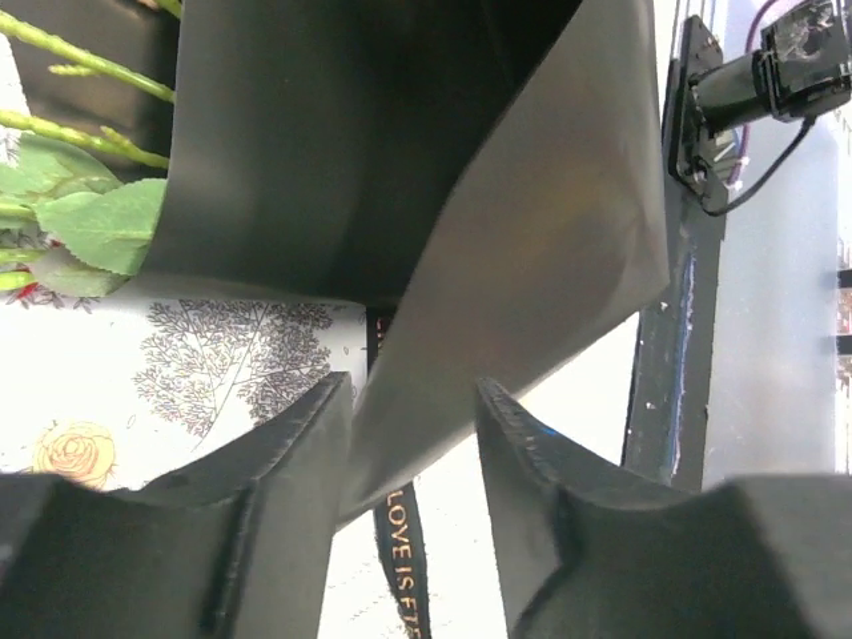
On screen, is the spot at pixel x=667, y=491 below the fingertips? yes
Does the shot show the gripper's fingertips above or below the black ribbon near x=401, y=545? above
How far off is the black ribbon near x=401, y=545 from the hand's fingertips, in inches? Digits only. 6.1
